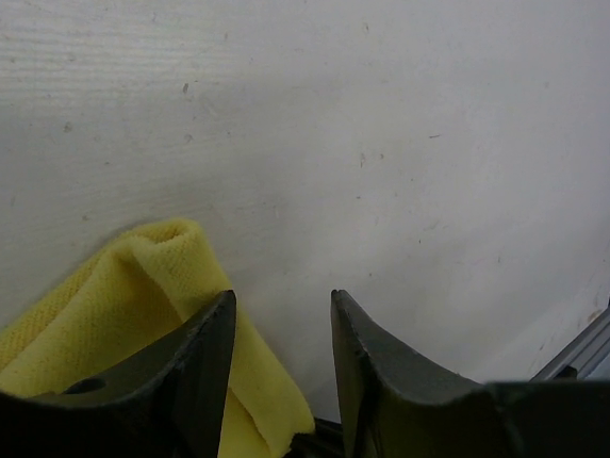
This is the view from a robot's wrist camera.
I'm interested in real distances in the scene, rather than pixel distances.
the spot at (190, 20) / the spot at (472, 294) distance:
27.4 centimeters.
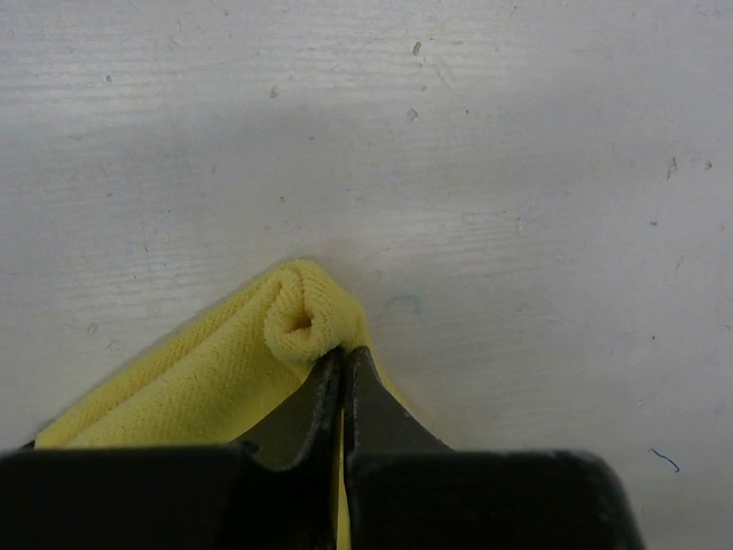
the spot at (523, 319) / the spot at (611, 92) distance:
8.2 centimeters.
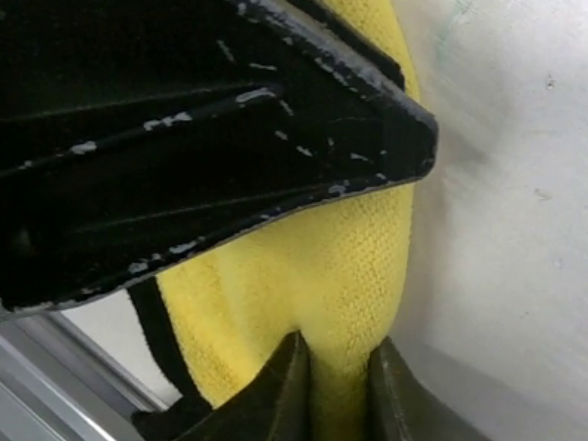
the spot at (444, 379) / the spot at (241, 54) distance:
9.8 centimeters.
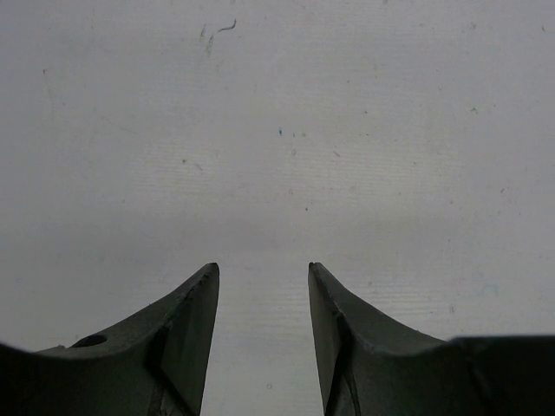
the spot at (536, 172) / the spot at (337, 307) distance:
27.3 centimeters.
